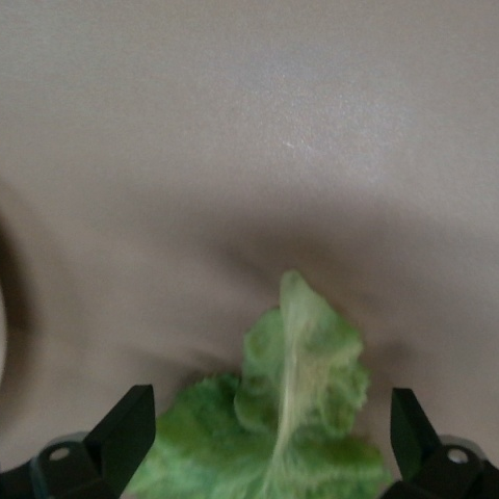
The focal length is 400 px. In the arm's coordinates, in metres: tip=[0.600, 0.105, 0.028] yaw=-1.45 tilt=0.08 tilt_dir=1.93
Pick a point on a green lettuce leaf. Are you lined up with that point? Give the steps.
Green lettuce leaf: at (264, 434)
Going straight down, the gripper lands at: (279, 384)
Gap right in the picture ≈ -0.008 m
Gap up in the picture ≈ -0.027 m
Picture right, in the arm's axes = (cos(yaw), sin(yaw)) = (cos(-1.45), sin(-1.45)) = (0.121, -0.993)
Picture up, in the arm's axes = (-sin(yaw), cos(yaw)) = (0.993, 0.121)
Move = gap right × picture right + gap up × picture up = -0.008 × (0.121, -0.993) + (-0.027) × (0.993, 0.121) = (-0.028, 0.005) m
New position = tip + move = (0.600, 0.105) + (-0.028, 0.005) = (0.572, 0.110) m
Length of the move = √((-0.028)² + 0.005²) = 0.028 m
Lined up (within 0.02 m)? 0.028 ≥ 0.02, so no
